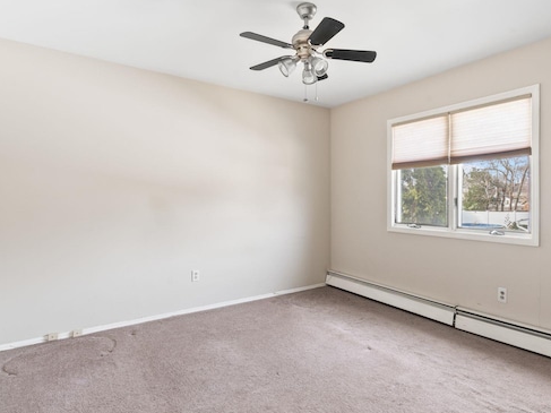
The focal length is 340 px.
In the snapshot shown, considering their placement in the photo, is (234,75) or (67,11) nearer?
(67,11)

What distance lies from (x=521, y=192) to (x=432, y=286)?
1.26m

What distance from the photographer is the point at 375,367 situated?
243 cm

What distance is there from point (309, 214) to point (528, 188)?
2562mm

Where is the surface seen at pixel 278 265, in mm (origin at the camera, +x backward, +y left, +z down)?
(-4380, -57, 757)

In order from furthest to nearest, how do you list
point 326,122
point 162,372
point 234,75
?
point 326,122
point 234,75
point 162,372

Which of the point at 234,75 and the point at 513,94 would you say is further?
the point at 234,75

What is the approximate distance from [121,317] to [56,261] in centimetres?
78

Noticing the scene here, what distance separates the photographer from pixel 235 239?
4066 mm

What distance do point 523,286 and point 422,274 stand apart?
3.24 ft

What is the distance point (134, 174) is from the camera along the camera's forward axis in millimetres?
3476

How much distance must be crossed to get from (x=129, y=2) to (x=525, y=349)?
12.7 ft

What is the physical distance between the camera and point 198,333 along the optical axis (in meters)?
3.17

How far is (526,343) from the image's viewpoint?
2.55m

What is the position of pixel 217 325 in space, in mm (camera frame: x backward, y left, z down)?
(-3357, 548, 1155)

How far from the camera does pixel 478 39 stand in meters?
2.61

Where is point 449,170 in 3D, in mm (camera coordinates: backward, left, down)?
(-3372, -1805, -374)

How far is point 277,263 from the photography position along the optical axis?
14.4 ft

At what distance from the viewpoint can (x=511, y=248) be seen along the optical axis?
2.78 meters

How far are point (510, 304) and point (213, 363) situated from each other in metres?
2.54

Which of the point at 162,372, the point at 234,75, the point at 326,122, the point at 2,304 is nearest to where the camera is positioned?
the point at 162,372

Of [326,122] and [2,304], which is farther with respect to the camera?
[326,122]

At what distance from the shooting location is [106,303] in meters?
3.35
